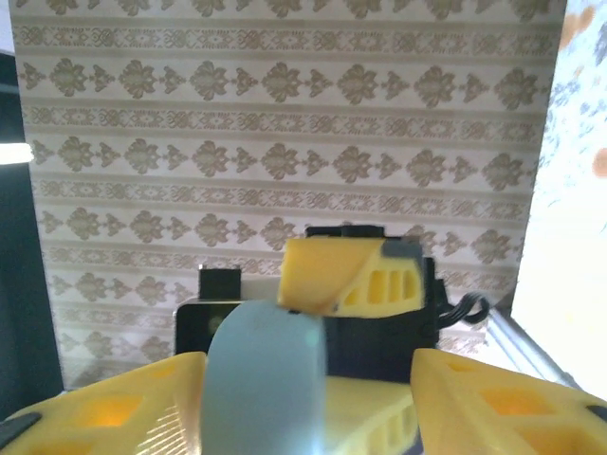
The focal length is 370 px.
<question>please estimate depth for the surface at (x=503, y=146)
Give it in centimetres. Roughly is fine.</question>
<answer>66 cm.</answer>
<question>Give an estimate of the distance between the surface at (x=398, y=64) and the surface at (x=452, y=185). Give it in centimetres. Roughly is fine.</question>
<answer>24 cm.</answer>
<question>Give me the depth of the surface at (x=548, y=269). Give it in centimetres. Roughly is fine.</question>
<answer>54 cm.</answer>
<question>How far does the surface at (x=392, y=351) lie from the point of view of this shot (centimetres)? Roughly is fine.</question>
<answer>17 cm.</answer>
<question>What's the z-distance of the surface at (x=452, y=185) from the camera (centimetres)? Roughly is fine.</question>
<answer>68 cm.</answer>
